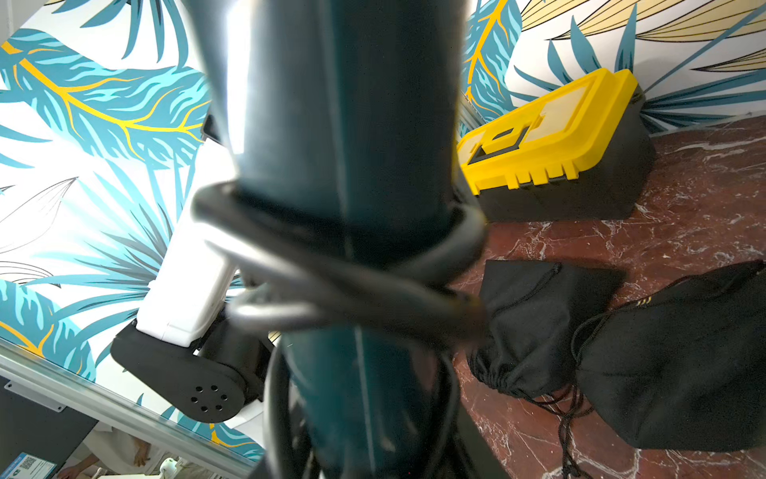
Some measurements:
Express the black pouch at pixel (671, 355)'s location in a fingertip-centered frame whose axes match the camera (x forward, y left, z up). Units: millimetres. (154, -273, -53)
